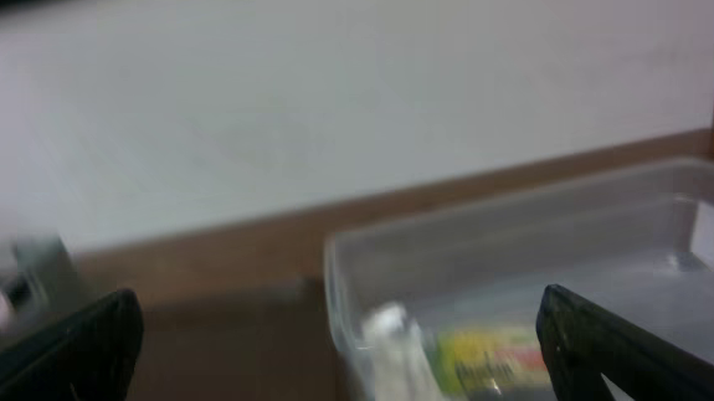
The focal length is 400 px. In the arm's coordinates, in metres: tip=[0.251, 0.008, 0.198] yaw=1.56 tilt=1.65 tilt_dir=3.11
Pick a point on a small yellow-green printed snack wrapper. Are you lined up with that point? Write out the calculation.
Small yellow-green printed snack wrapper: pixel (486, 359)
Spot straight below the gripper: below the image
Offset right in the image ~ 0.069 m
Offset up in the image ~ 0.154 m
Image right, in the arm's axes = (cos(yaw), sin(yaw)) = (cos(1.56), sin(1.56)) = (0.011, 1.000)
Image up, in the arm's axes = (-sin(yaw), cos(yaw)) = (-1.000, 0.011)
Move = offset right * image right + offset up * image up = 0.069 * (0.011, 1.000) + 0.154 * (-1.000, 0.011) = (-0.153, 0.071) m
New position = tip + move = (0.251, 0.008) + (-0.153, 0.071) = (0.098, 0.079) m
Length of the move = sqrt((-0.153)**2 + 0.071**2) = 0.169 m
Lined up (within 0.02 m)? 0.169 >= 0.02, so no
